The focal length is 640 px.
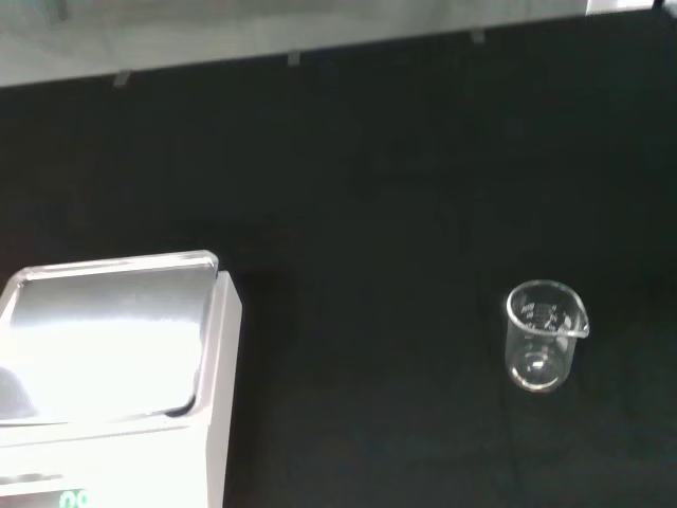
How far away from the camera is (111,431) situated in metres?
0.461

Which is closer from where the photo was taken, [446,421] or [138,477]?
[138,477]

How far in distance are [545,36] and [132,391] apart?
75.4cm

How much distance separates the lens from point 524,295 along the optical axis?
19.66 inches

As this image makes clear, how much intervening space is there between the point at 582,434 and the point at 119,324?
0.368 meters

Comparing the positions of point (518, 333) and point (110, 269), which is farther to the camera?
point (110, 269)

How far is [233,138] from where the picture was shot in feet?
2.712

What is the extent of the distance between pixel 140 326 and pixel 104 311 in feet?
0.129

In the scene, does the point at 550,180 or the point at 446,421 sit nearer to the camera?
the point at 446,421

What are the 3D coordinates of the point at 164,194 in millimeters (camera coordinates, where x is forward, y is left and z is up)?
(757, 207, 71)

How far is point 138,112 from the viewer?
896 mm

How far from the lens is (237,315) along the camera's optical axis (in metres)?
0.582

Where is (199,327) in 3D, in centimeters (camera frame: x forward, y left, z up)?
(50.9, 11.2, -5.7)

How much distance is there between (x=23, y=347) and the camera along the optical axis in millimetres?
514

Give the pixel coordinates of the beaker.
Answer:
[543,336]

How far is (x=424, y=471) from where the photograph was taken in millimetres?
479

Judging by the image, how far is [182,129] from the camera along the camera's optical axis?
85.2cm

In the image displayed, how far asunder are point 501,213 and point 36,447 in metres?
0.470
